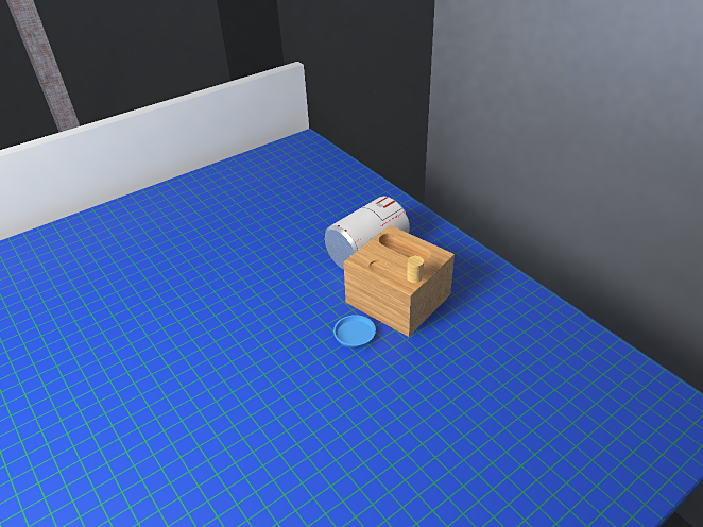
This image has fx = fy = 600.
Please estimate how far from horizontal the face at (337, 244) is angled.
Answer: approximately 90°
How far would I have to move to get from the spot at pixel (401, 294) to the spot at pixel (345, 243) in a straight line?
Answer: approximately 0.14 m
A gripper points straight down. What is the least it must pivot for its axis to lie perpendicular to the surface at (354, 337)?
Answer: approximately 0°
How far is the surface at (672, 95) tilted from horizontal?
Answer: approximately 90°
